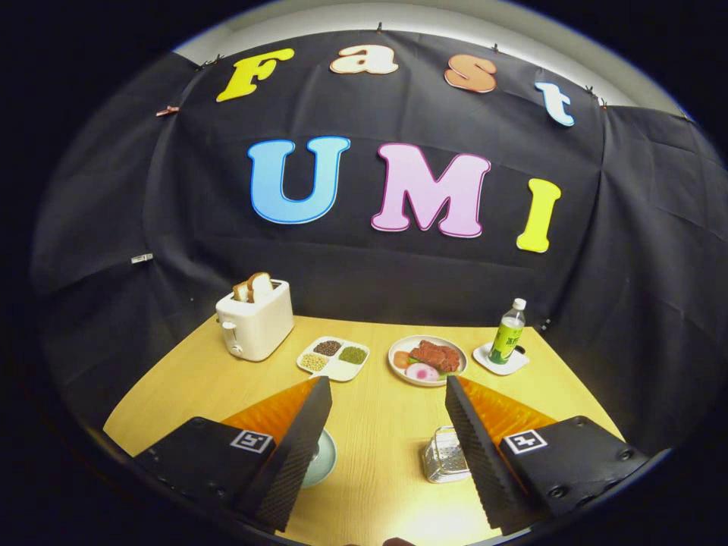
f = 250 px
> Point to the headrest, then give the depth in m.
There isn't a headrest in this view.
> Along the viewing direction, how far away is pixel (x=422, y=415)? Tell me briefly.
Around 0.411 m.
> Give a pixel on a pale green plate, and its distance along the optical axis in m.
(x=321, y=457), 0.300 m
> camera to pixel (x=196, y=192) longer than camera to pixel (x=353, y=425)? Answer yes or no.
yes
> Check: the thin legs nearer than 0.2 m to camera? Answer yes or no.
This photo doesn't show any thin legs.
